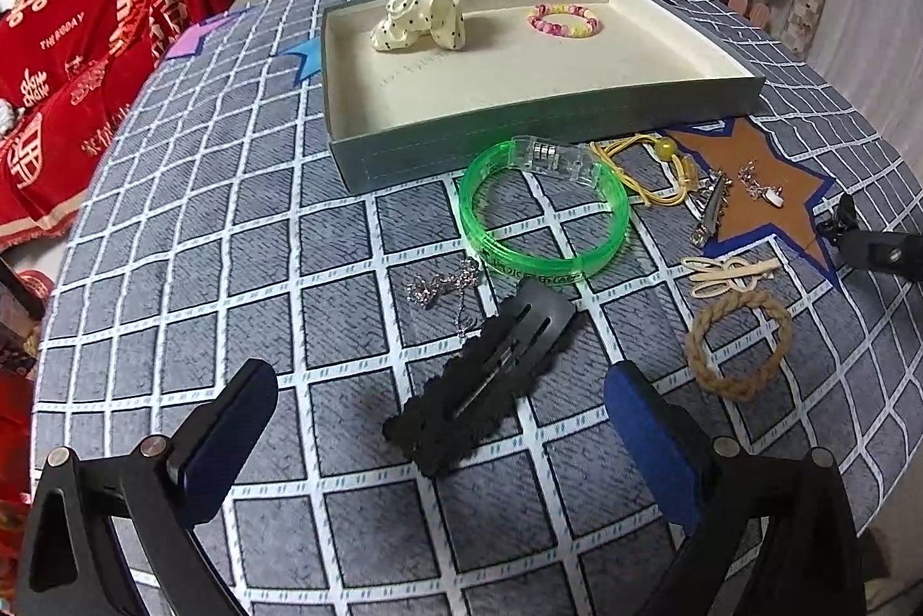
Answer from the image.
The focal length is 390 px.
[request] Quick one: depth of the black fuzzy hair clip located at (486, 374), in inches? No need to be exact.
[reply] 5 in
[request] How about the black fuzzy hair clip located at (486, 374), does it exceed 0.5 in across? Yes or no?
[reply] yes
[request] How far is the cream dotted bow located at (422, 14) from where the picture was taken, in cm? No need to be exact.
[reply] 24 cm
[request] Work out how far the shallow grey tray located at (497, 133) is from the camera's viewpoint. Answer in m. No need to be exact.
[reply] 0.18 m
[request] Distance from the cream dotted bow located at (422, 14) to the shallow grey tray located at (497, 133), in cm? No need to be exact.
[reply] 13 cm
